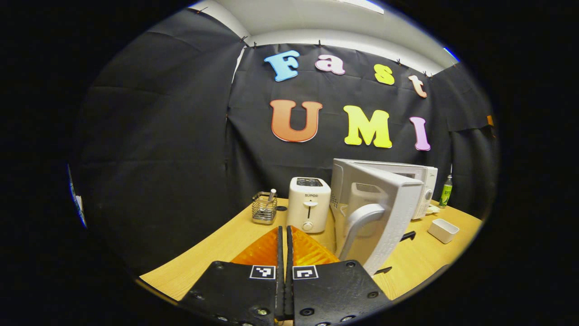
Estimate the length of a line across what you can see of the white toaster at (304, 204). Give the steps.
Real span ≈ 12.0 cm
Endpoints: (288, 202), (329, 207)
Apparent span = √((329 − 288)² + (207 − 202)²) = 41 px
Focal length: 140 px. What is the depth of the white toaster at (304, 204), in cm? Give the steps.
Distance = focal length × real span ÷ apparent span = 140 × 12.0 ÷ 41 = 41.0 cm
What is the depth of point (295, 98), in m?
0.832
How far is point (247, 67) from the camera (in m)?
0.796
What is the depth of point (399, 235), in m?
0.111
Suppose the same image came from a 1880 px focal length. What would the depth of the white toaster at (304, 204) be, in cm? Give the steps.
Distance = focal length × real span ÷ apparent span = 1880 × 12.0 ÷ 41 = 550.2 cm
